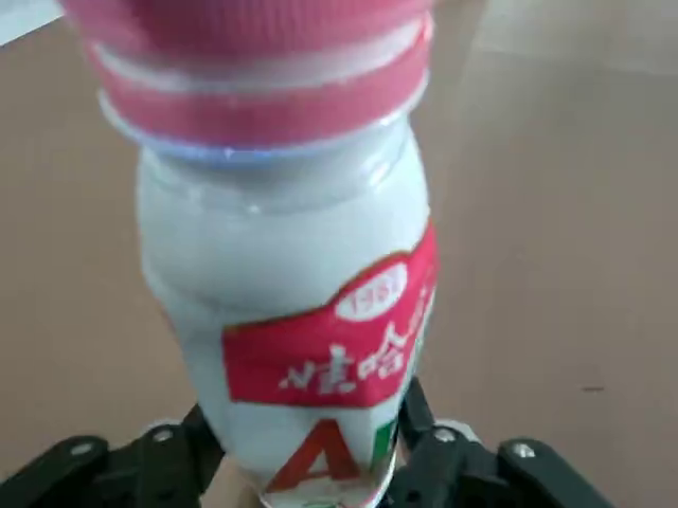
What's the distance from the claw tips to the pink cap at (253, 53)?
I estimate 133 mm.
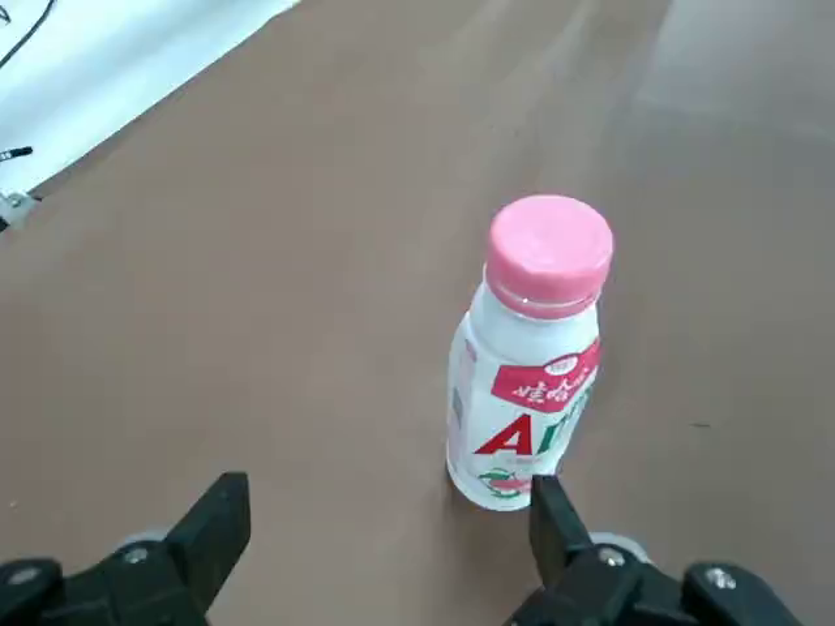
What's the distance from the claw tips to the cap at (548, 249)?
I estimate 88 mm.
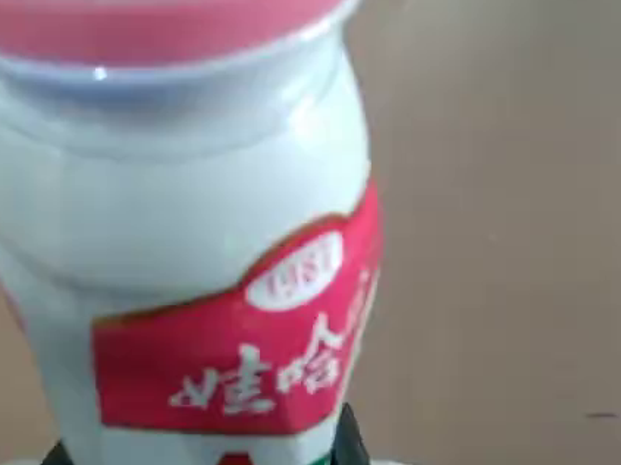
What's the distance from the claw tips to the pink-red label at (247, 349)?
I estimate 100 mm.
